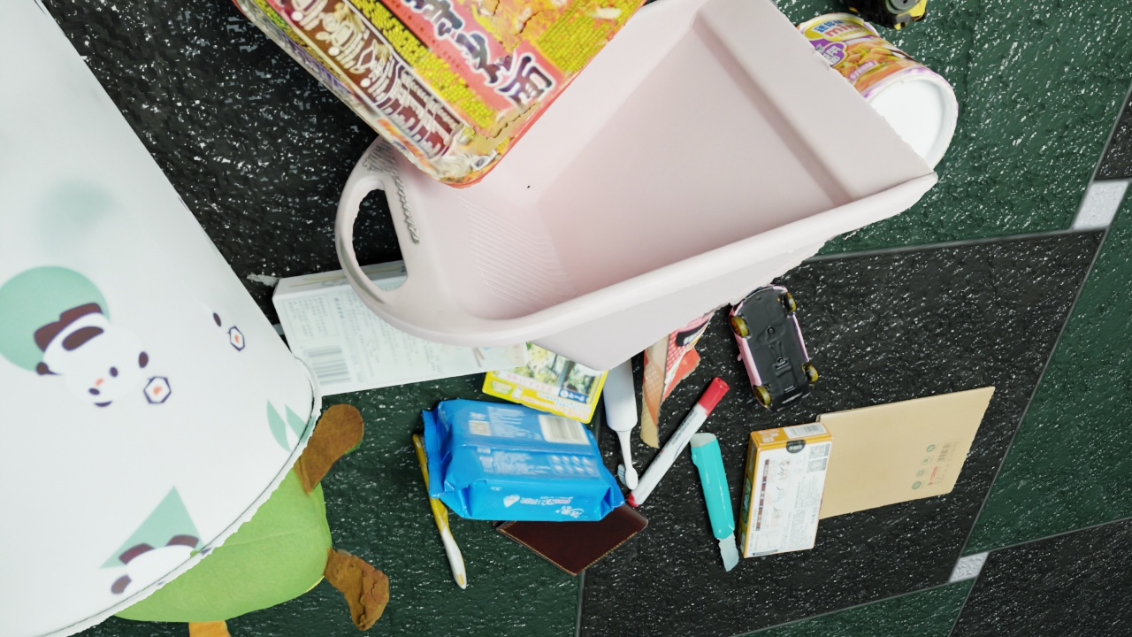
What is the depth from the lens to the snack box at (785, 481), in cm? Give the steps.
Edge pixels: (791, 426), (774, 554)
Actual span across the line of sight: about 12.8 cm
Span in pixels = sqrt((791 - 774)^2 + (554 - 426)^2) = 129 px
Focal length: about 810 px
Depth = focal length * actual span / span in pixels = 810 * 12.8 / 129 = 80.4 cm
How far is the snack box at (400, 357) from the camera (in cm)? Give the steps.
Edge pixels: (316, 376), (526, 344)
Actual span across the line of sight: about 14.4 cm
Span in pixels = sqrt((526 - 316)^2 + (376 - 344)^2) = 212 px
Depth = focal length * actual span / span in pixels = 810 * 14.4 / 212 = 55.0 cm
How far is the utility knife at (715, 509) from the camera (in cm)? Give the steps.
Edge pixels: (701, 432), (731, 569)
Actual span across the line of sight: about 13.8 cm
Span in pixels = sqrt((731 - 701)^2 + (569 - 432)^2) = 140 px
Depth = focal length * actual span / span in pixels = 810 * 13.8 / 140 = 79.8 cm
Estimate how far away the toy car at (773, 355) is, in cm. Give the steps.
Edge pixels: (755, 290), (791, 404)
Actual span across the line of sight: about 10.2 cm
Span in pixels = sqrt((791 - 755)^2 + (404 - 290)^2) = 120 px
Depth = focal length * actual span / span in pixels = 810 * 10.2 / 120 = 68.8 cm
